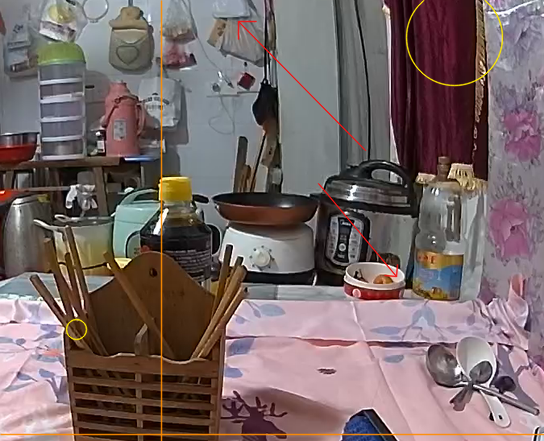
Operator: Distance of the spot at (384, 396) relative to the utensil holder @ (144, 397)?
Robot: Approximately 30.5 cm.
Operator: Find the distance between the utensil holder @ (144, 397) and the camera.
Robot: Maybe 42.1 cm.
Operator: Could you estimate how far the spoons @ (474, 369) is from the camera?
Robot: Looks like 64.3 cm.
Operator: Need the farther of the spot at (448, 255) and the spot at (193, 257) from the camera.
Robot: It would be the spot at (448, 255).
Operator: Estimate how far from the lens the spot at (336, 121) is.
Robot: It's 249.5 cm away.
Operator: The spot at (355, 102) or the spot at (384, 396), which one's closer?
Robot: the spot at (384, 396)
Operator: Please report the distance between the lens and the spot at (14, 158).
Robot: About 216.8 cm.
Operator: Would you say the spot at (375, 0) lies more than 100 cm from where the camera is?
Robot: Yes
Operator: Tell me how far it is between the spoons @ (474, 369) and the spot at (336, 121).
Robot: I'd say 198.0 cm.
